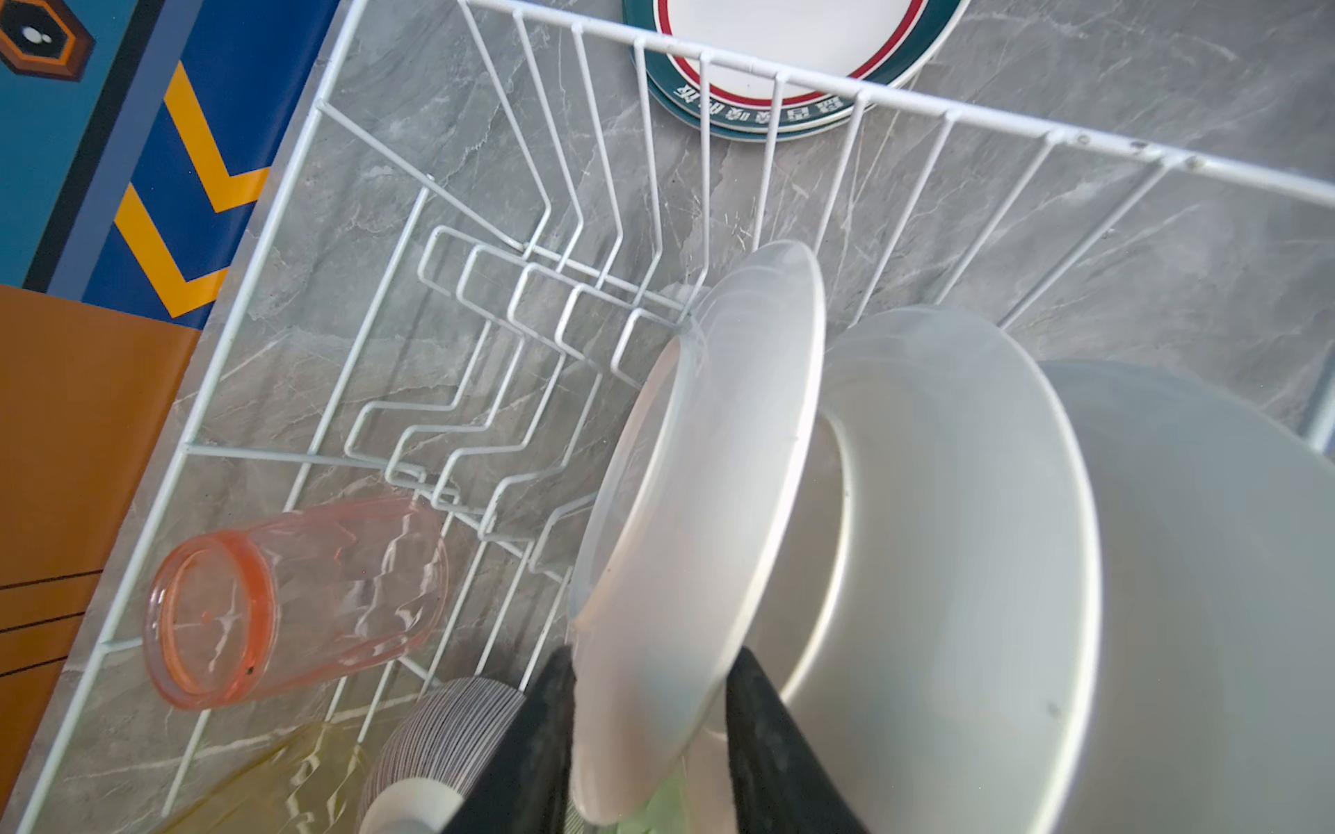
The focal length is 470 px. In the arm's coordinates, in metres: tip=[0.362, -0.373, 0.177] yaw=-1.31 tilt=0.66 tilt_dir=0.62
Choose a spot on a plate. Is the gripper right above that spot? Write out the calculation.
Plate: at (859, 39)
Spot straight below the gripper: (724, 556)
Error right in the image ≈ 0.079 m
Error up in the image ≈ 0.247 m
Image right, in the arm's axes = (cos(yaw), sin(yaw)) = (cos(-1.31), sin(-1.31)) = (0.258, -0.966)
Image up, in the arm's axes = (-sin(yaw), cos(yaw)) = (0.966, 0.258)
Move = error right × image right + error up × image up = 0.079 × (0.258, -0.966) + 0.247 × (0.966, 0.258) = (0.259, -0.013) m
Target = tip + move = (0.362, -0.373) + (0.259, -0.013) = (0.621, -0.386) m
Length of the move = √(0.259² + (-0.013)²) = 0.259 m
Lined up (within 0.02 m)? 0.259 ≥ 0.02, so no
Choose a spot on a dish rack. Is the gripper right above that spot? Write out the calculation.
Dish rack: at (619, 297)
Spot straight below the gripper: (724, 556)
Error right in the image ≈ -0.057 m
Error up in the image ≈ 0.136 m
Image right, in the arm's axes = (cos(yaw), sin(yaw)) = (cos(-1.31), sin(-1.31)) = (0.258, -0.966)
Image up, in the arm's axes = (-sin(yaw), cos(yaw)) = (0.966, 0.258)
Move = error right × image right + error up × image up = -0.057 × (0.258, -0.966) + 0.136 × (0.966, 0.258) = (0.117, 0.090) m
Target = tip + move = (0.362, -0.373) + (0.117, 0.090) = (0.479, -0.283) m
Length of the move = √(0.117² + 0.090²) = 0.148 m
Lined up (within 0.02 m)? 0.148 ≥ 0.02, so no
